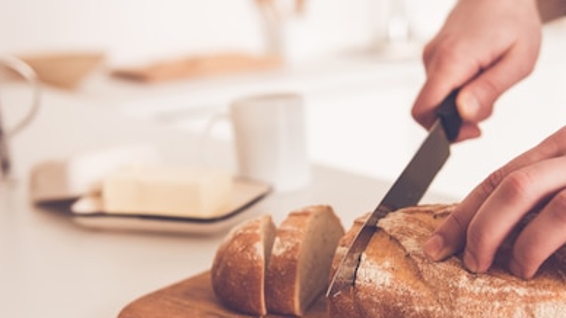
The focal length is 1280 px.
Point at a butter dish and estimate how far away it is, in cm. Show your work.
Position in the image: (172, 223)
Endpoints: (75, 220), (269, 193)
Apparent size = sqrt((269 - 75)^2 + (220 - 193)^2) = 196 px
True size ≈ 16.2 cm
Depth = focal length * true size / apparent size = 1280 * 16.2 / 196 = 105.8 cm
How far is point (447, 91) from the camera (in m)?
0.996
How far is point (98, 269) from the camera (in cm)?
100.1
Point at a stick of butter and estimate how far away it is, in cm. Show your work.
Position in the image: (167, 191)
Endpoints: (102, 190), (231, 191)
Apparent size = sqrt((231 - 102)^2 + (191 - 190)^2) = 129 px
True size ≈ 10.5 cm
Depth = focal length * true size / apparent size = 1280 * 10.5 / 129 = 104.2 cm
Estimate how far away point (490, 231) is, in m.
0.798
